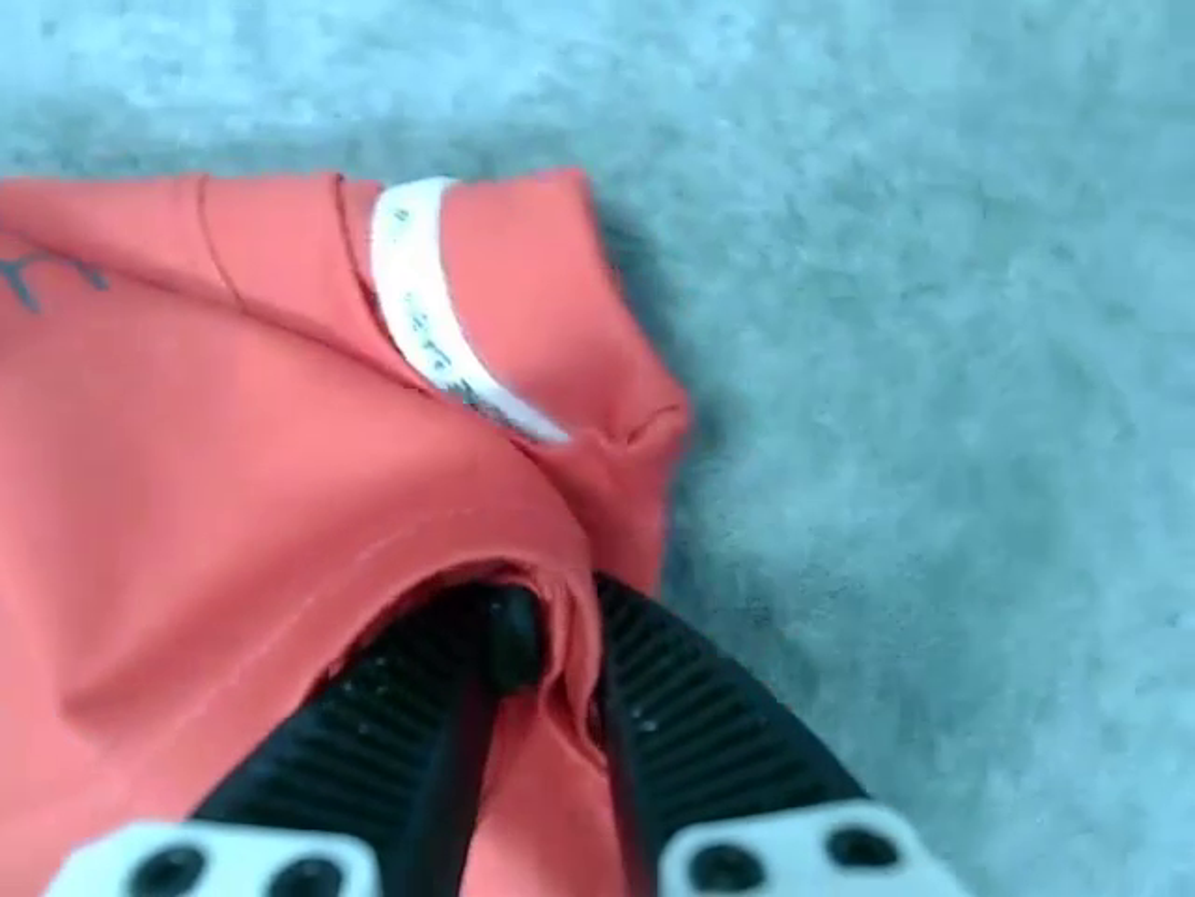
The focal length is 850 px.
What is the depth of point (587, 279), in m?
0.12
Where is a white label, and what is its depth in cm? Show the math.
Pixel: (432, 309)
Opposite edges: (392, 187), (491, 413)
Size in the image = sqrt((491 - 392)^2 + (413 - 187)^2) = 247 px
Physical size ≈ 3.3 cm
Depth = focal length * physical size / size in the image = 850 * 3.3 / 247 = 11.4 cm
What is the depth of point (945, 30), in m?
0.13
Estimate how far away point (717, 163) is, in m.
0.13
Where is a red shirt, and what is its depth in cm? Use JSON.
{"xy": [245, 430], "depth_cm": 12.0}
